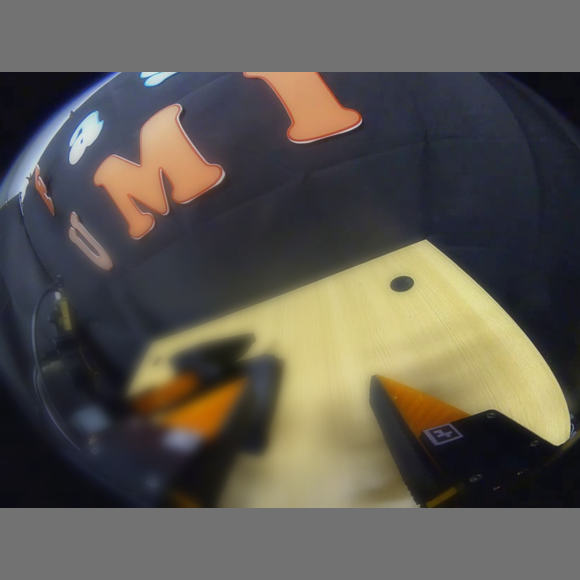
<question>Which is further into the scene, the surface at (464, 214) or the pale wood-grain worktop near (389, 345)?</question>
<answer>the surface at (464, 214)</answer>
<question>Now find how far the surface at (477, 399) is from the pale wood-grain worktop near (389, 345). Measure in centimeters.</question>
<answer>20 cm</answer>
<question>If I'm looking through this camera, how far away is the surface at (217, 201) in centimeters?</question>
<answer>48 cm</answer>
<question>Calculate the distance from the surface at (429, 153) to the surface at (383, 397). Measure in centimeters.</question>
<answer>57 cm</answer>
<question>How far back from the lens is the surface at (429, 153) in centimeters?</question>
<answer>36 cm</answer>
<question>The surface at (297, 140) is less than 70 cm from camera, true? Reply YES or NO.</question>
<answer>YES</answer>
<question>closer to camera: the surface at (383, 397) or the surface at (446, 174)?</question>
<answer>the surface at (383, 397)</answer>
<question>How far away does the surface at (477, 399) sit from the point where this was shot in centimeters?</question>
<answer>20 cm</answer>
